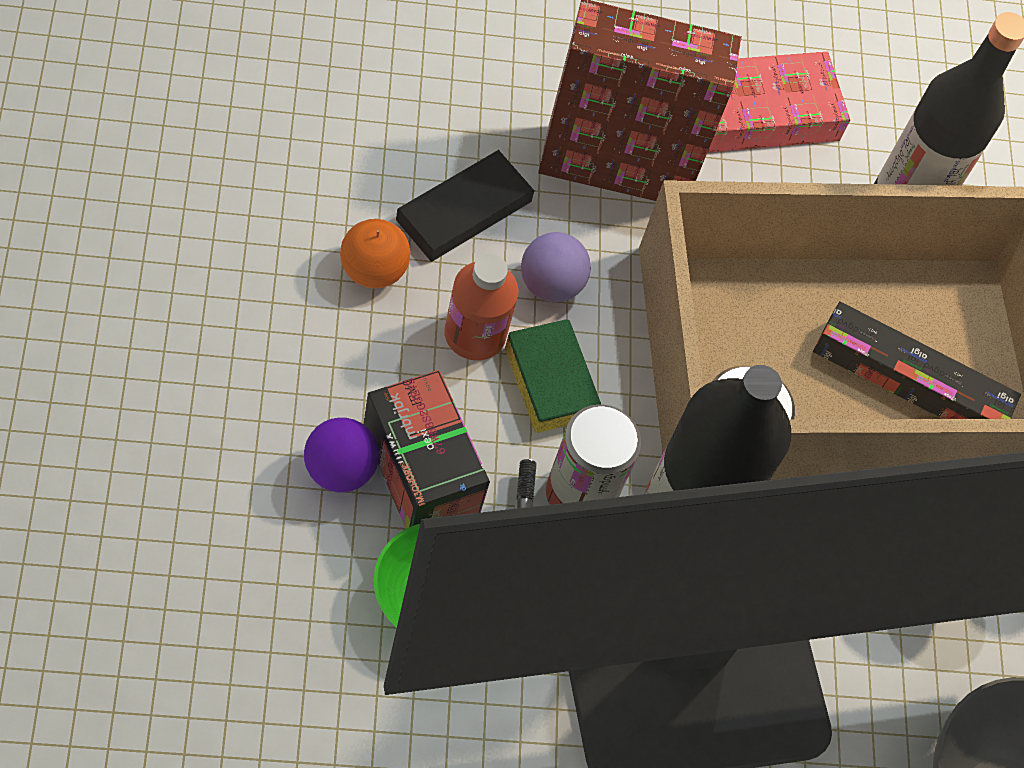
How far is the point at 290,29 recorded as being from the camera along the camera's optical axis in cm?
186.0

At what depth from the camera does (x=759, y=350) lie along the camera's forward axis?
1.76m

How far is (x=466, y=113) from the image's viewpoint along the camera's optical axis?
184.2 cm

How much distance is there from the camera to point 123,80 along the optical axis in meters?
1.80

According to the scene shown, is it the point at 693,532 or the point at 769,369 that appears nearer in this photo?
the point at 693,532

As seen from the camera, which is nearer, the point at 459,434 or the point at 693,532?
the point at 693,532

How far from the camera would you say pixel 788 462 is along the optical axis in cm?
164.4

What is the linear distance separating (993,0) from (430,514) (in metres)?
0.91

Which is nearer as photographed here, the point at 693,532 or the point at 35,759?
the point at 693,532

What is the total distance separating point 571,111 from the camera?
67.74 inches

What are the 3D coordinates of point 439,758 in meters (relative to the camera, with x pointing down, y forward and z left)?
(0.316, 1.536, 0.061)

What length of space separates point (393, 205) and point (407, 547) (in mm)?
368

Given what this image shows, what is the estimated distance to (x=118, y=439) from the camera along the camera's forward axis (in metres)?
1.63

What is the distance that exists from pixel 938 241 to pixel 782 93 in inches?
8.71

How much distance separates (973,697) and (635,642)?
0.32 metres

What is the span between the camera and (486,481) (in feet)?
5.17

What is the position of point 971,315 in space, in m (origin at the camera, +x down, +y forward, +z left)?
(-0.068, 1.808, -0.457)
